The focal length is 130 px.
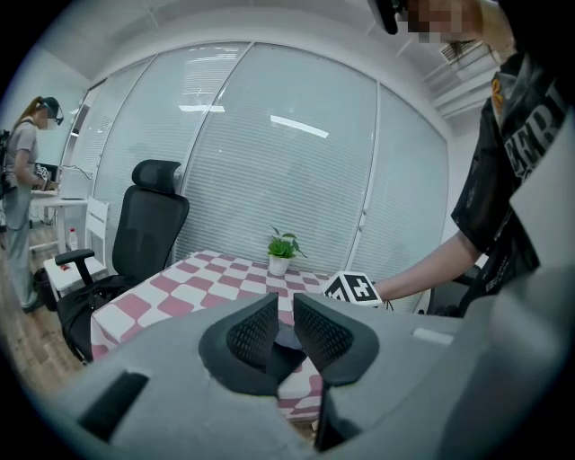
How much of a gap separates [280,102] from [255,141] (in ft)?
1.06

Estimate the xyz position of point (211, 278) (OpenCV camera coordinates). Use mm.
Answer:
(-277, 184, 437)

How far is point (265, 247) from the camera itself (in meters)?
0.76

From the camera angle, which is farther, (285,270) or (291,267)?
(291,267)

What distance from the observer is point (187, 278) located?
1.258ft

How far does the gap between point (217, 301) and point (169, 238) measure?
44.1 centimetres

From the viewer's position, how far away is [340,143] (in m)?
0.74

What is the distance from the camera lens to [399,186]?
2.641 ft

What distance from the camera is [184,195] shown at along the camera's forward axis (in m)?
0.67

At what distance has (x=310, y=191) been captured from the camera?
2.463ft

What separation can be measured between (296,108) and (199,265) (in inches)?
40.07

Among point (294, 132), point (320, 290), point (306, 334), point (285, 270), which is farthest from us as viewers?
point (294, 132)

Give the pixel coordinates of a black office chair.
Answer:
[148, 224]

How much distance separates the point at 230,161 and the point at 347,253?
2.934ft

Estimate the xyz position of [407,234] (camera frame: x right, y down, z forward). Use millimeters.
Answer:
(925, 45, 854)

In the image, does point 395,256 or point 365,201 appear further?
point 395,256

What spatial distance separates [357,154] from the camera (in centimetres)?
75.5

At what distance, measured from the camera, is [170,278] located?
0.35 meters
